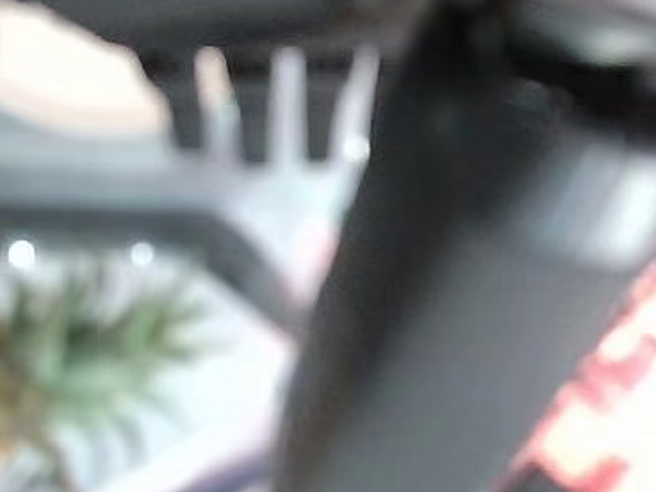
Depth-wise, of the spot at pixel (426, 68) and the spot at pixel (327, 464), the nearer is the spot at pixel (426, 68).
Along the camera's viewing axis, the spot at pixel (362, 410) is four inches out.
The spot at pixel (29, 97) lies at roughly nine inches from the camera.
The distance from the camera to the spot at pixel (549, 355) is three inches.
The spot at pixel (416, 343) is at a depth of three inches.
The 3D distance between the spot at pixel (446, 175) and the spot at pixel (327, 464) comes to three inches.
